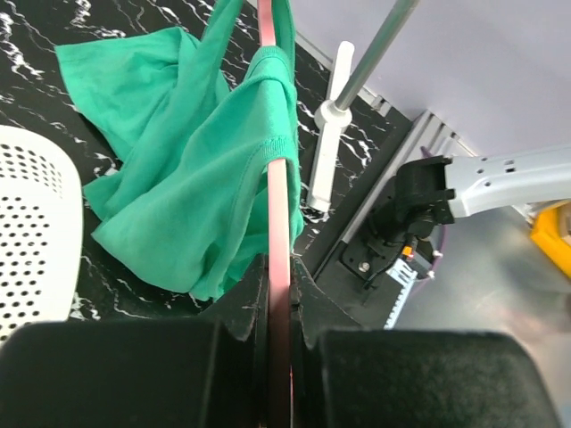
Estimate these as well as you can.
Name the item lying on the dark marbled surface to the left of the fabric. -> a white perforated item
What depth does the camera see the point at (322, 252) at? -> Approximately 506mm.
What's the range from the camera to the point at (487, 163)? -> Approximately 401mm.
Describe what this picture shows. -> A black gripper holds a long pink strip with a teal-green cloth draped over it, above a black marbled surface with a white perforated item, while a black and white robot arm is visible on the right.
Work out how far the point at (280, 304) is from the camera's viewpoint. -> Approximately 107mm.
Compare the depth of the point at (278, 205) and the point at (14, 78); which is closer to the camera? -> The point at (278, 205).
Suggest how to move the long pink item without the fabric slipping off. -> Grip it firmly and move it slowly, keeping it steady.
